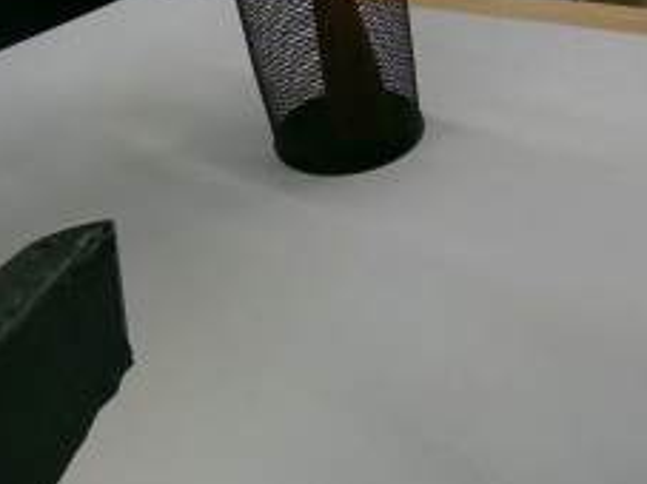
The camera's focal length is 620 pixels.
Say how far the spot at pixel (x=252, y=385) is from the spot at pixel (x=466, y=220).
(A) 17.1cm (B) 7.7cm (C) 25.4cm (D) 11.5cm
D
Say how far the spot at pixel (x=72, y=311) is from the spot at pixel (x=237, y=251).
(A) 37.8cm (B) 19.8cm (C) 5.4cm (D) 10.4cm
B
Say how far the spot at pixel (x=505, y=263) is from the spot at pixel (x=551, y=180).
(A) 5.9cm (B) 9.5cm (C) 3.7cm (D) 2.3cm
A
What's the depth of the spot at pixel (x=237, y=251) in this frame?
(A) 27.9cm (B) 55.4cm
A
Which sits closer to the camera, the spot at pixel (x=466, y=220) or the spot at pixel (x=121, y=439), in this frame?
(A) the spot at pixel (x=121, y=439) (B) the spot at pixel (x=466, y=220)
A
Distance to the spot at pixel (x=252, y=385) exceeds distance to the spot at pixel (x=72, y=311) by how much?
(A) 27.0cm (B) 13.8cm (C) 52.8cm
B
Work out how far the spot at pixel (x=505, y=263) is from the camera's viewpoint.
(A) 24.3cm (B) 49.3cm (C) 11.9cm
A
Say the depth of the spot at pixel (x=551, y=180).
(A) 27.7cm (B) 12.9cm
A
